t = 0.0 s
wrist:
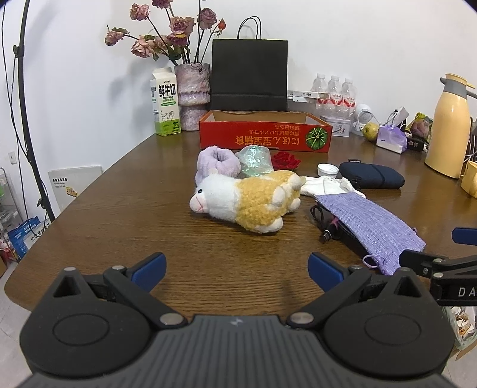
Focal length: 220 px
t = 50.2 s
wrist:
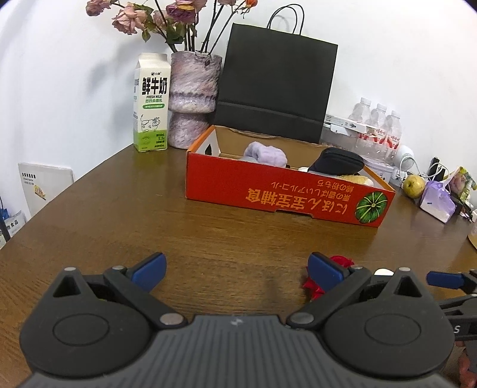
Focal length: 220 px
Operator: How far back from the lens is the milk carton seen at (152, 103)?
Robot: 43.8 centimetres
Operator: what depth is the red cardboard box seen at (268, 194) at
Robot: 30.6 centimetres
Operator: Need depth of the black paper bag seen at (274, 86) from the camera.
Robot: 45.7 centimetres
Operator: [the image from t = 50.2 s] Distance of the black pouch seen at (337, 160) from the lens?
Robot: 31.5 centimetres
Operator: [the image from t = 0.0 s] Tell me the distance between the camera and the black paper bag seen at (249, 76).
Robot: 65.8 centimetres
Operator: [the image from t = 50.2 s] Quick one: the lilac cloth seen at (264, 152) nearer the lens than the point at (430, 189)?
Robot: Yes
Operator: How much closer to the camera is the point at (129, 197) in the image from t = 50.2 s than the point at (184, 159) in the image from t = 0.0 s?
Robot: 18.5 centimetres
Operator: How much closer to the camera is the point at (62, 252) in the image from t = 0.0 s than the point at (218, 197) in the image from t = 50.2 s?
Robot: 10.6 centimetres
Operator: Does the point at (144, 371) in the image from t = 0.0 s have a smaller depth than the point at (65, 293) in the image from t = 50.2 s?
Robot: Yes
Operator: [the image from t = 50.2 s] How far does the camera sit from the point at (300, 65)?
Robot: 42.7 centimetres
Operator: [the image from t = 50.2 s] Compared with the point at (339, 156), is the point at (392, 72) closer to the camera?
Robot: No
